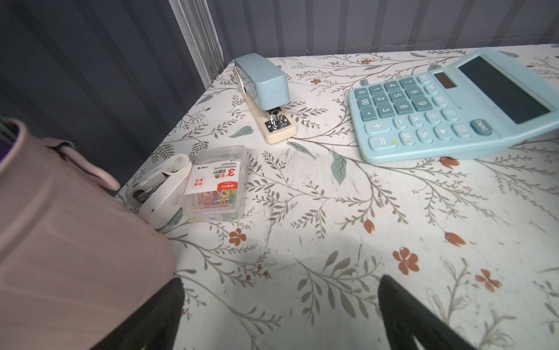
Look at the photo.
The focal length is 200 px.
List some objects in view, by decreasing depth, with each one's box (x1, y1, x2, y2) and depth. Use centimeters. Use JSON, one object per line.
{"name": "blue stapler", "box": [233, 53, 297, 144], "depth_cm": 18.9}
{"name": "blue calculator", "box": [349, 48, 559, 163], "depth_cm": 17.8}
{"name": "white tape dispenser", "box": [126, 154, 192, 229], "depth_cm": 17.3}
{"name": "clear paper clip box", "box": [183, 145, 248, 222], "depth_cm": 16.8}

